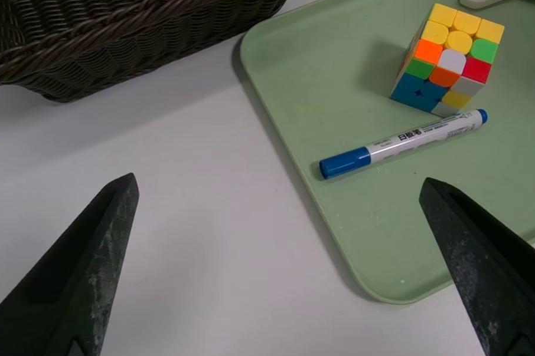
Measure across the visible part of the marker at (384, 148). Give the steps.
Real size ≈ 14.5 cm
Edges: (320, 170), (486, 115)
Apparent size = √((486 - 320)² + (170 - 115)²) = 175 px
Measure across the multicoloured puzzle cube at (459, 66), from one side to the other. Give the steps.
Real size ≈ 5.9 cm
Edges: (409, 48), (488, 77)
Apparent size = √((488 - 409)² + (77 - 48)²) = 84 px
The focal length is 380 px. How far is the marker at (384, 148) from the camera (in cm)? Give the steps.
Distance from the camera = focal length × real size / apparent size = 380 × 14.5 / 175 = 31.5 cm
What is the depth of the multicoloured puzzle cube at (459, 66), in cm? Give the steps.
Distance from the camera = focal length × real size / apparent size = 380 × 5.9 / 84 = 26.7 cm
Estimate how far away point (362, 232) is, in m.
0.298
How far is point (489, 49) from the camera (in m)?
0.278
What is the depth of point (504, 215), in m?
0.298
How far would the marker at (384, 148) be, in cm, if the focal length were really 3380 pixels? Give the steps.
Distance from the camera = focal length × real size / apparent size = 3380 × 14.5 / 175 = 280.1 cm
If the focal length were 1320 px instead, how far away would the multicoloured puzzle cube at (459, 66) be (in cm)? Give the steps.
Distance from the camera = focal length × real size / apparent size = 1320 × 5.9 / 84 = 92.7 cm
